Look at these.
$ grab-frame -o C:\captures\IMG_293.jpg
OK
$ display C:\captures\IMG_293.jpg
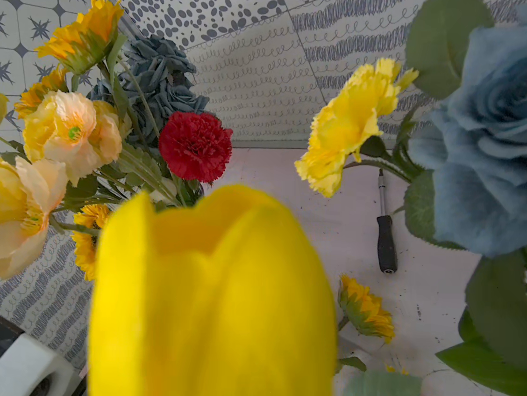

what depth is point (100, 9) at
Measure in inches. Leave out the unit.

11

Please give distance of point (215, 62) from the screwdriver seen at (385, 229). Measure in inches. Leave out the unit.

18

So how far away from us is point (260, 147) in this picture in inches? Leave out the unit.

33

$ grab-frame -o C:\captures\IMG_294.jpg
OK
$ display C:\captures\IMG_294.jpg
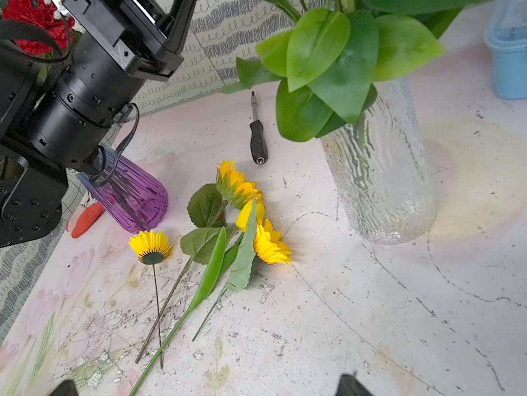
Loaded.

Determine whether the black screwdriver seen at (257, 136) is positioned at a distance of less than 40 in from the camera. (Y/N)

Y

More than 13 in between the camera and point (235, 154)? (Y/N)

Y

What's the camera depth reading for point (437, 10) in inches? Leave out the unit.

7

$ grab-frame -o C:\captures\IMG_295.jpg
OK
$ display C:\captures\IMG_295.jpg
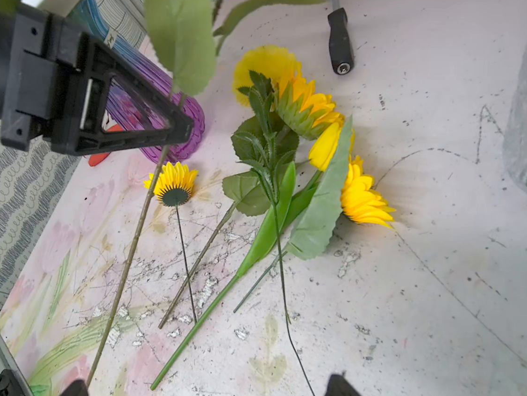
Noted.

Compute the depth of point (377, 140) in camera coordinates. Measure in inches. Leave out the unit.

13

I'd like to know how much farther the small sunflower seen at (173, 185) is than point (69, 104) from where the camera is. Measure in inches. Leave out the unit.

9

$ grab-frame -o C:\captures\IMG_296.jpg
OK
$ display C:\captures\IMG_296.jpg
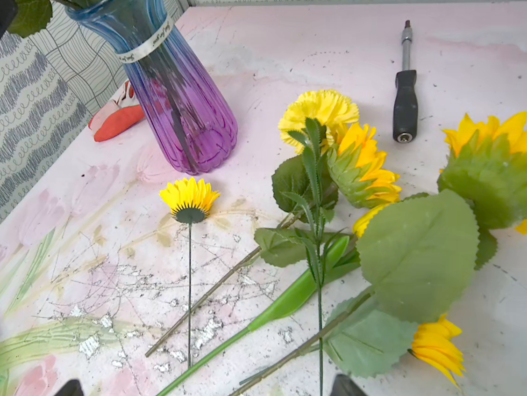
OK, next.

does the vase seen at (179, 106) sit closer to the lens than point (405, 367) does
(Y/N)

N

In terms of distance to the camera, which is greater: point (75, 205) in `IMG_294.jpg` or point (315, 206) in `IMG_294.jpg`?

point (75, 205) in `IMG_294.jpg`

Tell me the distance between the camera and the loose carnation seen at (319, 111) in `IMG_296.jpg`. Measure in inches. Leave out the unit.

13

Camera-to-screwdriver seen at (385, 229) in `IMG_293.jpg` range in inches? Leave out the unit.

20

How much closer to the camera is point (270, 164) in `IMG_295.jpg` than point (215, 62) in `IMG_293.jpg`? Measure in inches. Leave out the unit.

15

